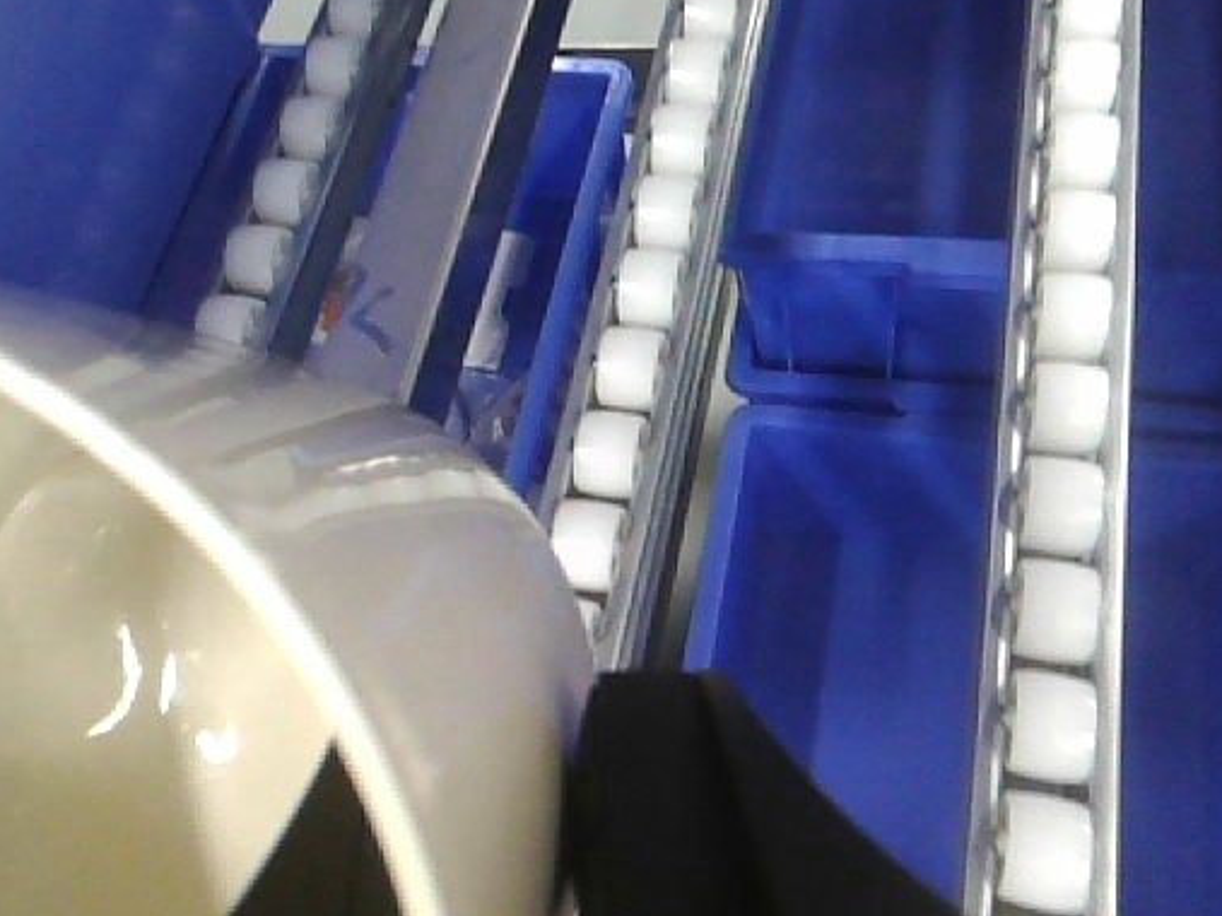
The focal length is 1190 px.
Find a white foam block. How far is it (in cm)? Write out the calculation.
Position in the image: (1056, 596)
Edge pixels: (1055, 663), (1060, 560)
Apparent size = sqrt((1060 - 1055)^2 + (663 - 560)^2) = 103 px
Actual size: about 3.2 cm
Depth = focal length * actual size / apparent size = 1190 * 3.2 / 103 = 37.0 cm
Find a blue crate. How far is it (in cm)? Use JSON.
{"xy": [864, 244], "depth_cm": 70.6}
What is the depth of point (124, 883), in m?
0.159
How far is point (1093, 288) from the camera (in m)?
0.405
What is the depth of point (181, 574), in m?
0.161
